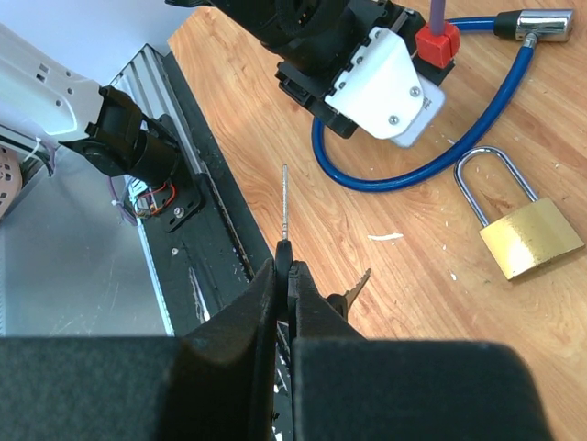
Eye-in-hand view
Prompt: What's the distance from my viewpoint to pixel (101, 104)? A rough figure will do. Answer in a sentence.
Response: Its depth is about 447 mm.

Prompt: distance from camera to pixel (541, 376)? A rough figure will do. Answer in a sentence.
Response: I'd say 271 mm.

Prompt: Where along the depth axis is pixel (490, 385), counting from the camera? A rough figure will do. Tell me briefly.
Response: Roughly 32 mm from the viewpoint.

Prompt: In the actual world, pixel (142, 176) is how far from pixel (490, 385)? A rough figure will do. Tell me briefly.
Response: About 542 mm apart.

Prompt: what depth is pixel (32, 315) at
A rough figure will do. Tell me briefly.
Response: Somewhere near 648 mm.

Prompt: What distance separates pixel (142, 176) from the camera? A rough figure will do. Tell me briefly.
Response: Close to 524 mm.

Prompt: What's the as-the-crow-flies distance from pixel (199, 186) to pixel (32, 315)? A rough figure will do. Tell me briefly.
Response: Approximately 380 mm.

